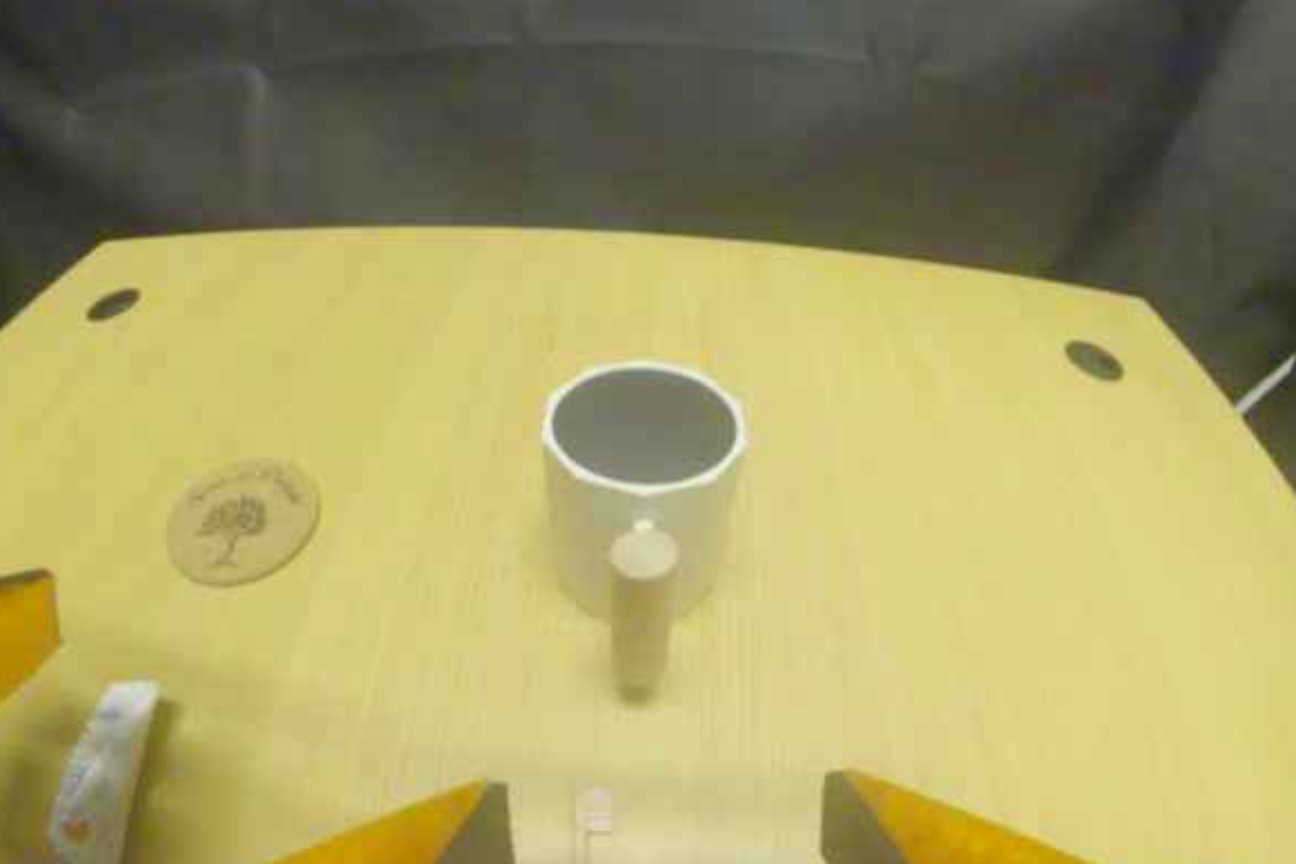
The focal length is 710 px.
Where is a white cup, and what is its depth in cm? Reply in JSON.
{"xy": [639, 414], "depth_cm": 32.2}
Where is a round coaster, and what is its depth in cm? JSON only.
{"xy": [245, 520], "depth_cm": 34.0}
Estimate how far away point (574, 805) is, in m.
0.250
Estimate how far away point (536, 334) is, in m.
0.492
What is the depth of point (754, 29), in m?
0.503
